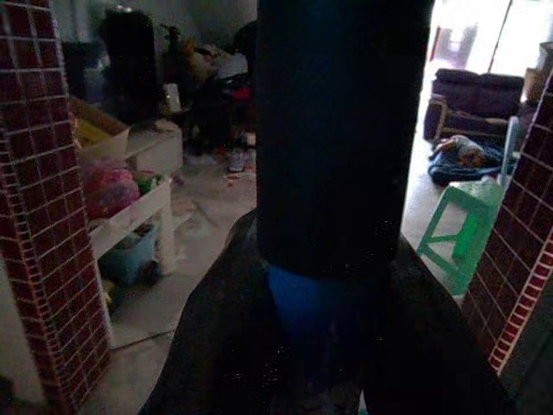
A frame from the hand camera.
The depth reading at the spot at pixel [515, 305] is 55.3 cm.
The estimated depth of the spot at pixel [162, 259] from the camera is 133.9 cm.
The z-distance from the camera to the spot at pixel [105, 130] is 120.5 cm.
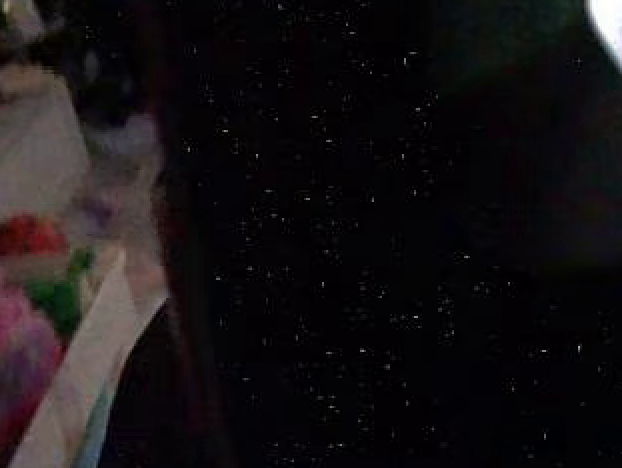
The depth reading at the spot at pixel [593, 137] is 6.6 cm.
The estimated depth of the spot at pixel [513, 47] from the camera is 6.6 cm.
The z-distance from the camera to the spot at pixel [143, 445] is 7.1 cm.
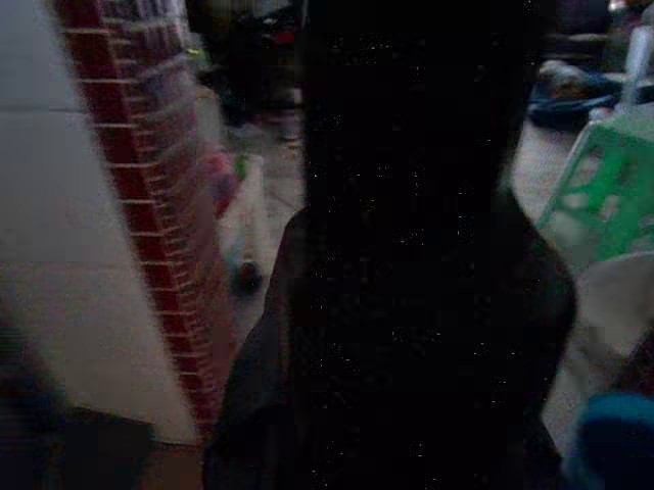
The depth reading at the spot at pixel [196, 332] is 64.7 cm.
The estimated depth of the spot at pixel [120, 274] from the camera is 58.3 cm.
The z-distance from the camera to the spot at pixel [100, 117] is 44.5 cm.
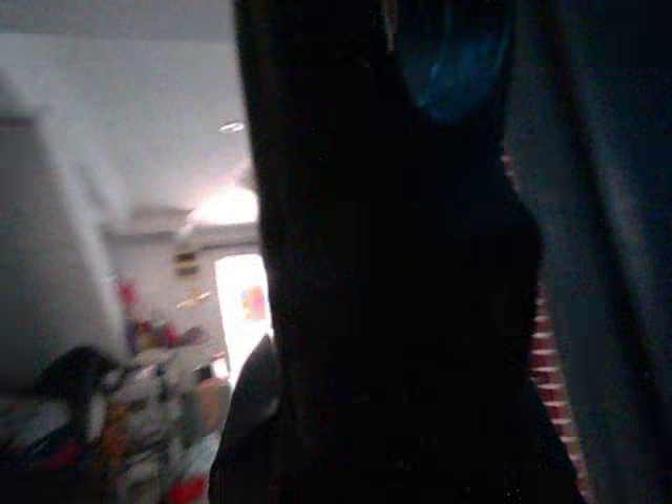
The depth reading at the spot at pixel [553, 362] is 46.2 cm.
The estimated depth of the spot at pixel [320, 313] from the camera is 6.3 cm.
